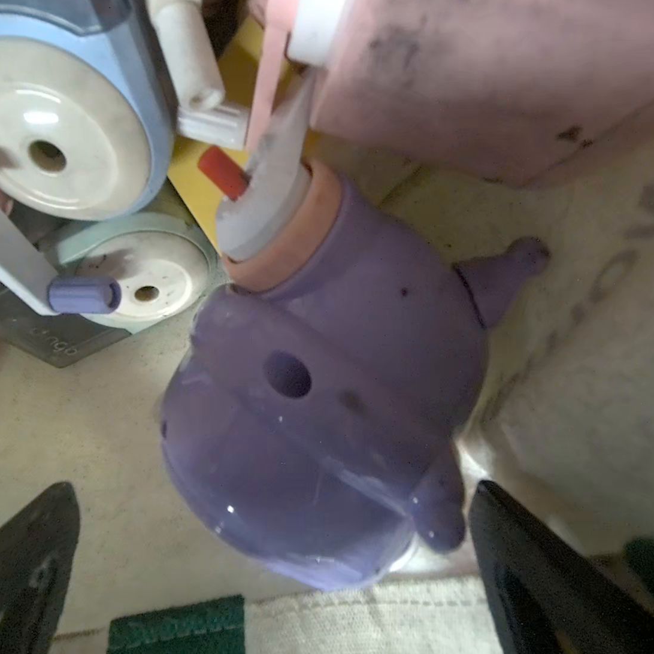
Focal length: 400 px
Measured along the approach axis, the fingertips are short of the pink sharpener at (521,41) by one centimetre.
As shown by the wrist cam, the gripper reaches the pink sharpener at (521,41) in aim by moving up.
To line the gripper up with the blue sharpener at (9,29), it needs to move six centimetres left.
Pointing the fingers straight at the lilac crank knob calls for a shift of six centimetres left and three centimetres up.
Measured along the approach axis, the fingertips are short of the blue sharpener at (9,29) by four centimetres.
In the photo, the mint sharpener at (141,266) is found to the left of the gripper.
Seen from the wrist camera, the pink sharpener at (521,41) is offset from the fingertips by four centimetres right.
